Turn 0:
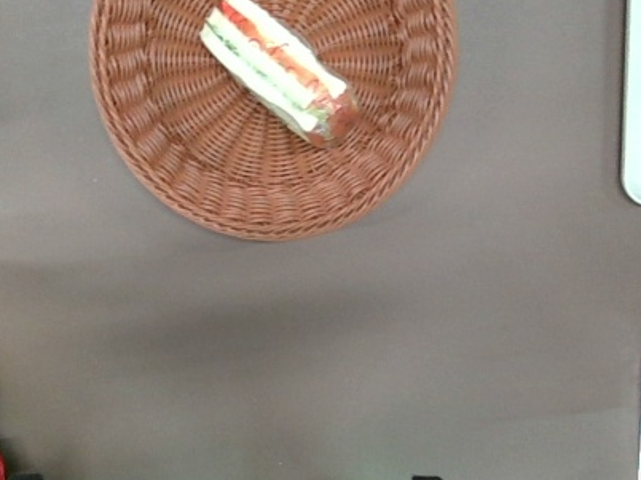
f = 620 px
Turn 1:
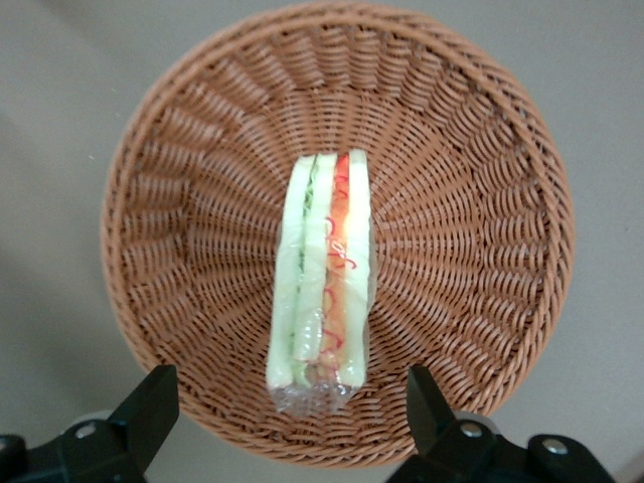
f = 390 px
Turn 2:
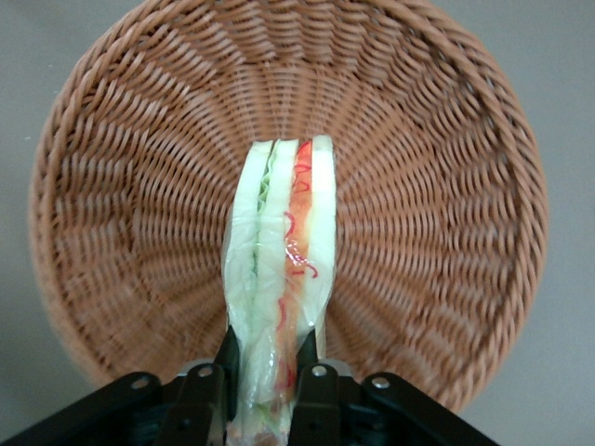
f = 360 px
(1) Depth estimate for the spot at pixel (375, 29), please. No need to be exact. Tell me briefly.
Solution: It's 20 cm away.
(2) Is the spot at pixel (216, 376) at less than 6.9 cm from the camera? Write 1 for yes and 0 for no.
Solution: 0
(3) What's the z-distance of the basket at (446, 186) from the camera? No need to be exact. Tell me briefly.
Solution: It's roughly 24 cm from the lens.
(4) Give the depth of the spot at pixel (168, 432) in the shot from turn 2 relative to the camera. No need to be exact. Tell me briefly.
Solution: 8 cm, roughly.
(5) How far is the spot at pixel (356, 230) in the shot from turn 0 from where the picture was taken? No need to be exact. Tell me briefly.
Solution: Maybe 60 cm.
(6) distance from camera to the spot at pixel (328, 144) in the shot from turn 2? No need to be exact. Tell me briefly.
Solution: 18 cm, roughly.
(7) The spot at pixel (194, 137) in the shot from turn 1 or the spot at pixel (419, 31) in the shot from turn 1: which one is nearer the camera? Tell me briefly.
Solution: The spot at pixel (419, 31) in the shot from turn 1 is closest.
